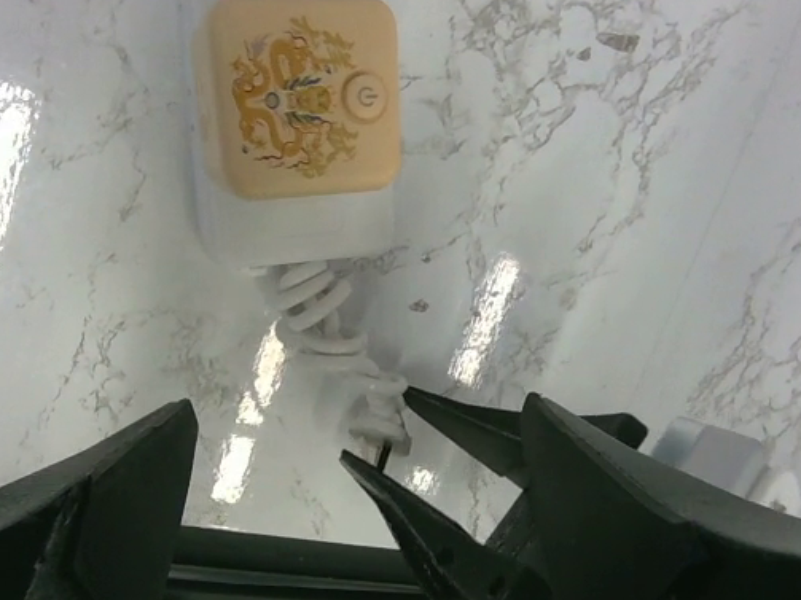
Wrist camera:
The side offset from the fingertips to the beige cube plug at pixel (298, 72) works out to 17 mm to the left.
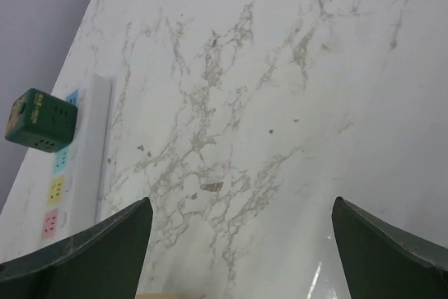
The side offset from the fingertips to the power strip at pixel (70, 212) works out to 193 mm to the left.
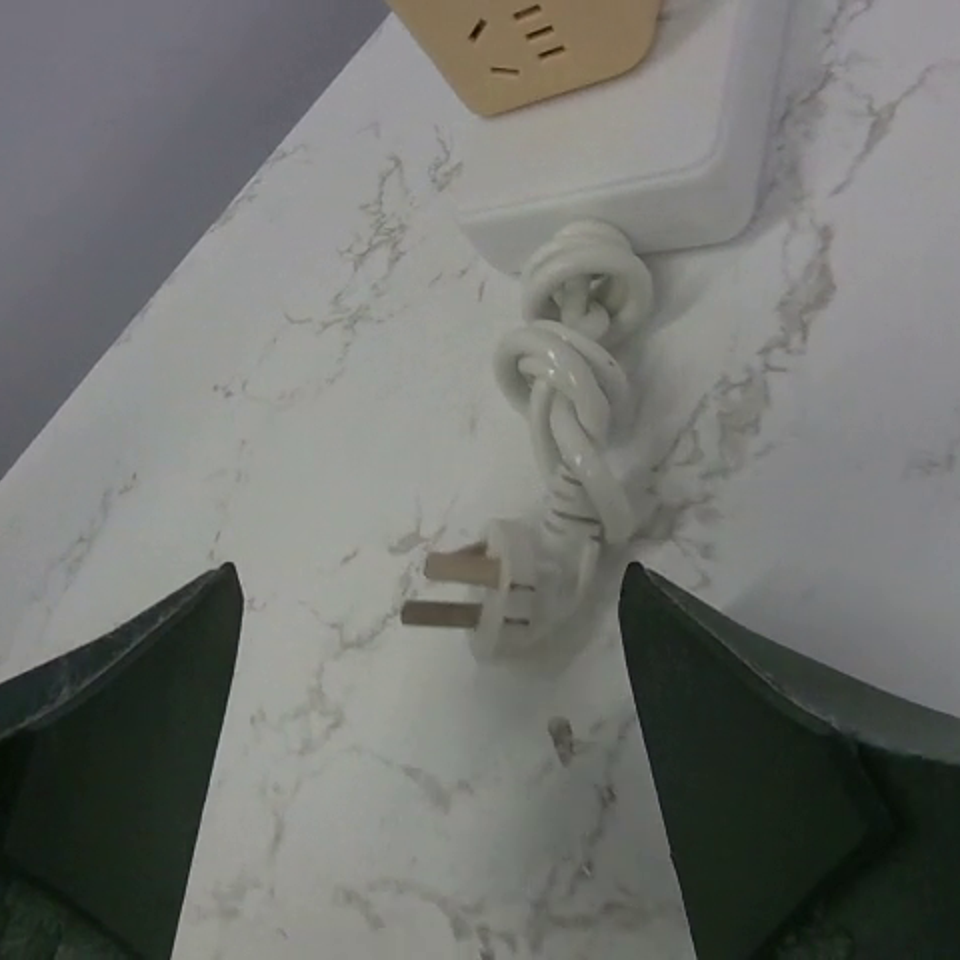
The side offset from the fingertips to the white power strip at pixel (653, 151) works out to 55 mm to the right.
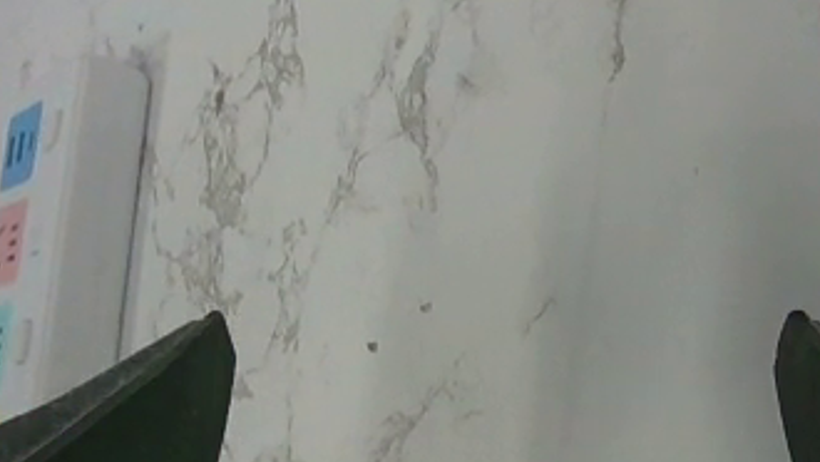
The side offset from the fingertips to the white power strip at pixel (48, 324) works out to 167 mm to the left.
